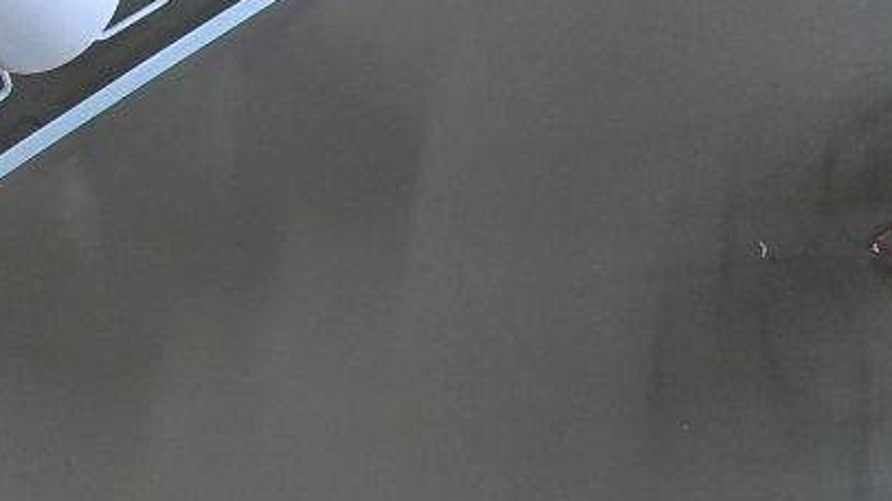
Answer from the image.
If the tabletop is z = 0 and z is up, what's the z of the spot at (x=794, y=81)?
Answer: about 0 mm
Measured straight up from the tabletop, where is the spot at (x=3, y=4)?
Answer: about 118 mm
